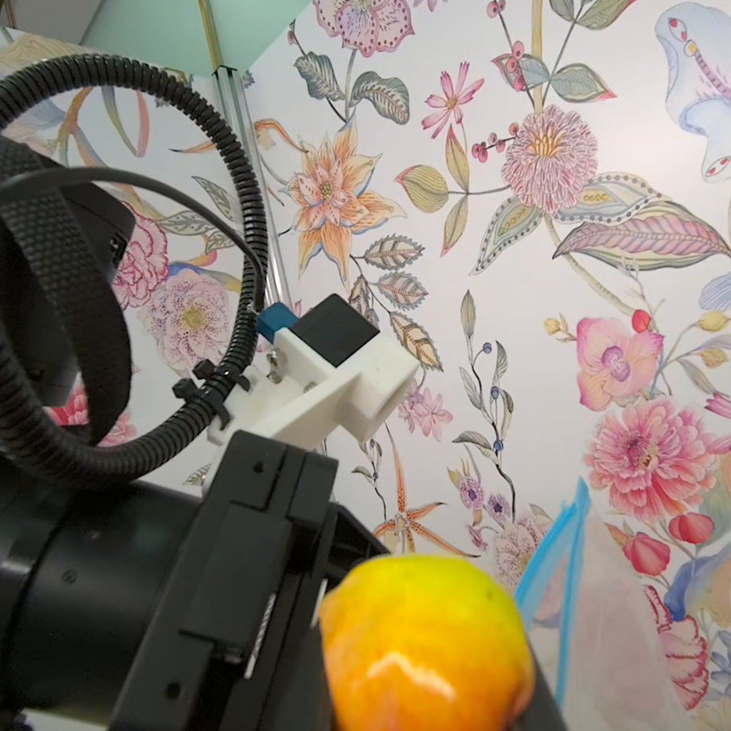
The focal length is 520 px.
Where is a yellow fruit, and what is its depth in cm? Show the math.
Location: (424, 654)
Edge pixels: (333, 705), (525, 705)
Size in pixels = 525 - 333 = 192 px
Real size ≈ 2.5 cm
Distance = focal length * real size / size in pixels = 520 * 2.5 / 192 = 6.8 cm
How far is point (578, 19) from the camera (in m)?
0.471
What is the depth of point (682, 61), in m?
0.425
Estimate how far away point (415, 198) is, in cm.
60.7
